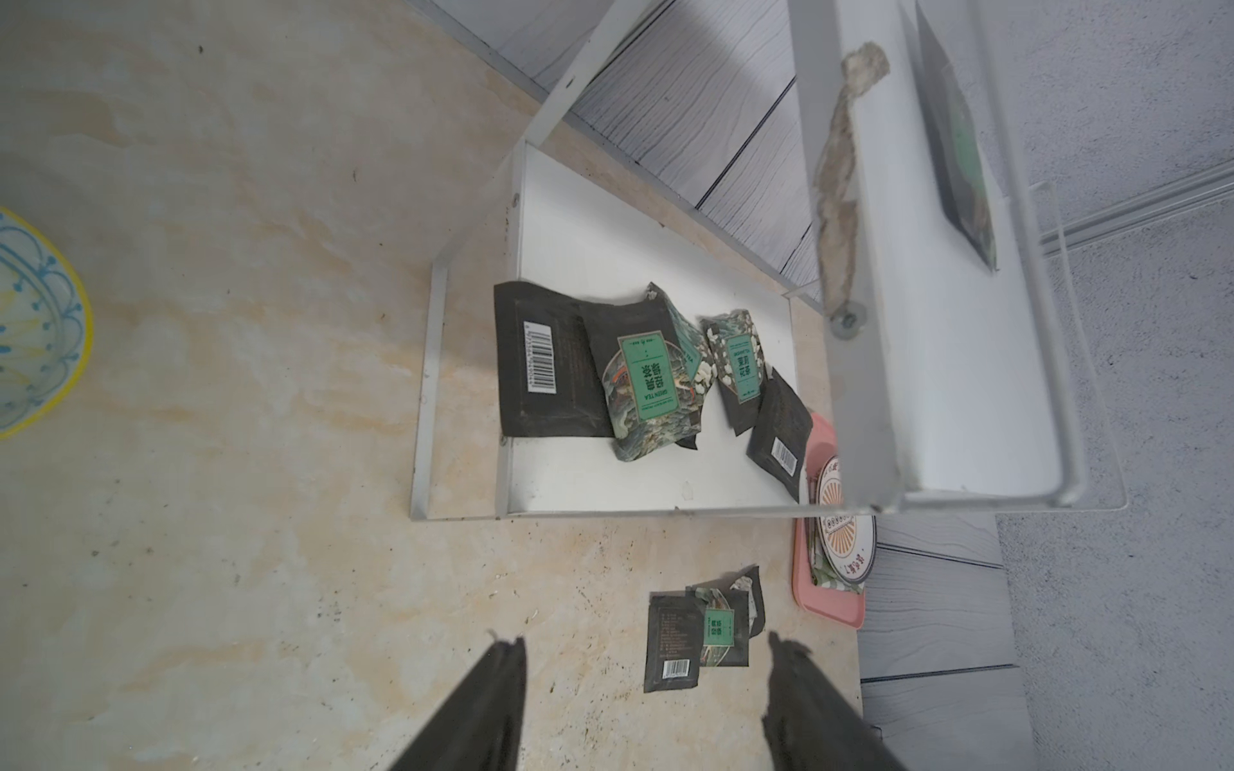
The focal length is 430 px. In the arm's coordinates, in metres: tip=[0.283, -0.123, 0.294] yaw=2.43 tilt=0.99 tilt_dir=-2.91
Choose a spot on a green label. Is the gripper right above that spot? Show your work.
Green label: pixel (644, 349)
Where the gripper would land: (633, 653)
Error right in the picture ~ 0.102 m
Error up in the picture ~ 0.129 m
Picture right, in the arm's axes = (cos(yaw), sin(yaw)) = (cos(2.43), sin(2.43)) = (-0.757, 0.653)
Picture up, in the arm's axes = (-sin(yaw), cos(yaw)) = (-0.653, -0.757)
Move = error right * picture right + error up * picture up = 0.102 * (-0.757, 0.653) + 0.129 * (-0.653, -0.757) = (-0.161, -0.031) m
New position = tip + move = (0.283, -0.123) + (-0.161, -0.031) = (0.122, -0.154) m
Distance to move = sqrt((-0.161)**2 + (-0.031)**2) = 0.164 m
Lined up (within 0.02 m)? 0.164 >= 0.02, so no
